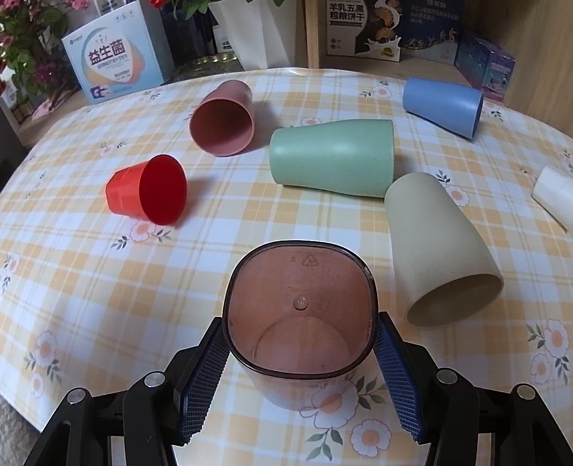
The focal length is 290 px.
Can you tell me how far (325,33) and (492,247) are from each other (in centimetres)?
54.7

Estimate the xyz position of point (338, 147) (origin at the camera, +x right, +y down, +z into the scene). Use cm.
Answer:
(4.1, -7.0, 22.4)

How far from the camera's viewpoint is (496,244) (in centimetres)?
22.0

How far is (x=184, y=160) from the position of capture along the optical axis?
0.325 meters

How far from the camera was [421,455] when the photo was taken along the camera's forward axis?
0.129 metres

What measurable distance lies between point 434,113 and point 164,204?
13.49 inches

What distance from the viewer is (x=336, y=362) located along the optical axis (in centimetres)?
8.9

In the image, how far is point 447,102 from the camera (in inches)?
11.65

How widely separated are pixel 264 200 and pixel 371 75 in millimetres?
326

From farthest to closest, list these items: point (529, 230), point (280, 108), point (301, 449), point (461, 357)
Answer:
point (280, 108)
point (529, 230)
point (461, 357)
point (301, 449)

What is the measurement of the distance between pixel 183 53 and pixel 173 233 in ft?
2.057

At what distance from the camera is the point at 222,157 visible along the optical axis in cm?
31.9

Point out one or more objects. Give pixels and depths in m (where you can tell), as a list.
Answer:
- beige cup (443, 251): 0.150 m
- blue cup (443, 104): 0.301 m
- translucent brown cup (298, 311)
- green cup (331, 156): 0.228 m
- small white cup (561, 193)
- pink cup (223, 120): 0.333 m

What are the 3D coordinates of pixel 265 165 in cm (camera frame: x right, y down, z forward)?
(-2.3, -7.2, 30.2)

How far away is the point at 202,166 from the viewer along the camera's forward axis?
31.3 cm

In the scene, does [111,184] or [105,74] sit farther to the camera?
[105,74]

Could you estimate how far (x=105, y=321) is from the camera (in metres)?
0.207
